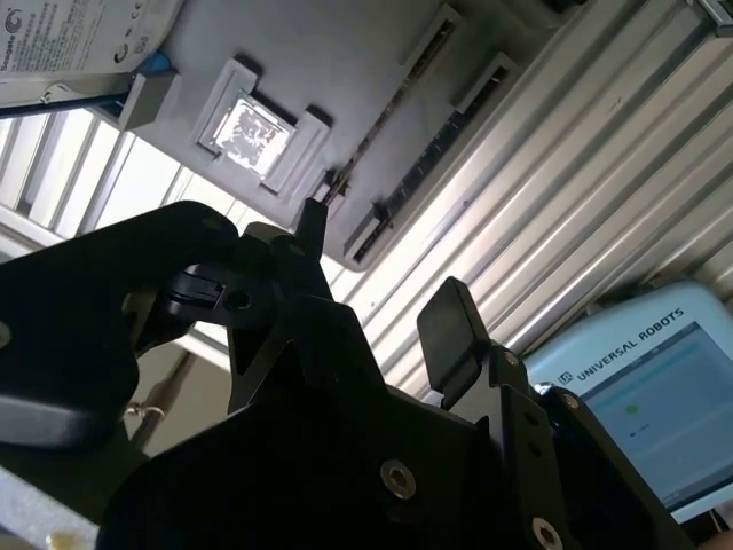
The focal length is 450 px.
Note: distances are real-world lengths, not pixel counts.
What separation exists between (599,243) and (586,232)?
0.044ft

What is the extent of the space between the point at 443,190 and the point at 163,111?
0.176 meters

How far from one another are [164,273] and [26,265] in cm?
2.2

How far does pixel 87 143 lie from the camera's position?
11.09 inches

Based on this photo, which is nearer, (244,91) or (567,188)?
(244,91)

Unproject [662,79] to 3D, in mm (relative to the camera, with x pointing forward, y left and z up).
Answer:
(259, -171, 112)

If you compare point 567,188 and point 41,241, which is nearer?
point 567,188

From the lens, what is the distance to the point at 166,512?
0.174ft

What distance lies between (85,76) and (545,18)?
21.7 centimetres

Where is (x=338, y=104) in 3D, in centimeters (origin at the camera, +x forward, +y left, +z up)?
(26.0, 1.6, 9.7)

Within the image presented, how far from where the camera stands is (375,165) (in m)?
0.275

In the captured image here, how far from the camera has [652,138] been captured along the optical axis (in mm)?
274

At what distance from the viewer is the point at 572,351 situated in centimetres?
30.9

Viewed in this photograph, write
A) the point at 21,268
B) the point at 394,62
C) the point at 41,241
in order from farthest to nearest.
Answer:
the point at 41,241
the point at 394,62
the point at 21,268

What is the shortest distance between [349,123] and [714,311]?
0.262m

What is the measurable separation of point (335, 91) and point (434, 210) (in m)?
0.097

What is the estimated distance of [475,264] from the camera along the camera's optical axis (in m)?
0.316

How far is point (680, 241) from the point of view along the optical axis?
0.998 feet

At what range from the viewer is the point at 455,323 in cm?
13.8

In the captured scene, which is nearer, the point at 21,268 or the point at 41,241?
the point at 21,268

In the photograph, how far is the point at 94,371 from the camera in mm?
64

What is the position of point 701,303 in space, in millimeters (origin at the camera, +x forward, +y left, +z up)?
(288, -216, -18)

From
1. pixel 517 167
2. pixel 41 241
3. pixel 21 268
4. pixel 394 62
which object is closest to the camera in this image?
pixel 21 268
